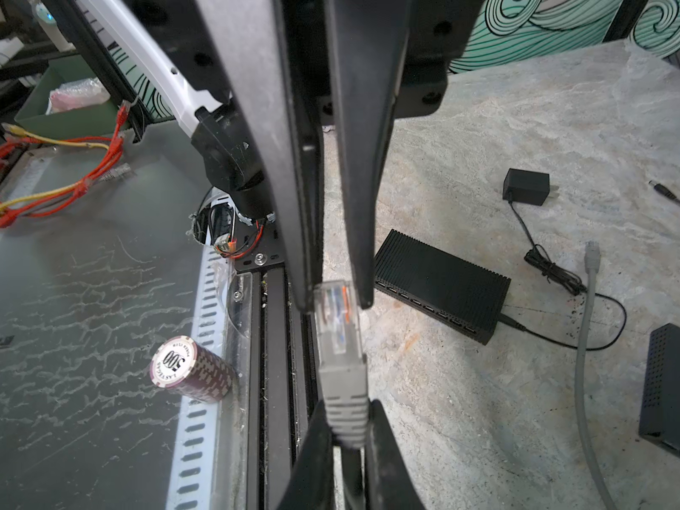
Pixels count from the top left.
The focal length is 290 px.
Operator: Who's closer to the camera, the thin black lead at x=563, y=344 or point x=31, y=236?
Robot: thin black lead at x=563, y=344
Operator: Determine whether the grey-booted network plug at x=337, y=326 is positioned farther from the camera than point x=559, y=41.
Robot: No.
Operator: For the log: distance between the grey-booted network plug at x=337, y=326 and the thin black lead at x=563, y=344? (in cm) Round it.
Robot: 29
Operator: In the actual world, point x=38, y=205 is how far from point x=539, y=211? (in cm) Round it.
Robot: 75
